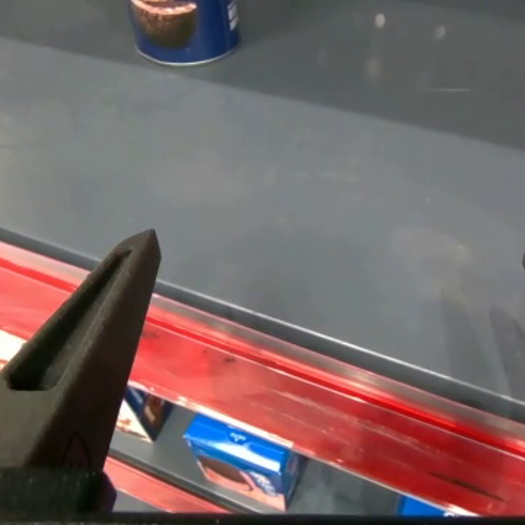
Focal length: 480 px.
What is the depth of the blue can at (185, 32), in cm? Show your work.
Actual span ≈ 5.7 cm
Edges: (134, 32), (238, 32)
Span in the image = 238 − 134 = 104 px
Depth = focal length × actual span ÷ span in the image = 480 × 5.7 ÷ 104 = 26.3 cm
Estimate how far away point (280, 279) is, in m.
0.175
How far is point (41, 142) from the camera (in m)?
0.226
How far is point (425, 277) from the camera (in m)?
0.175
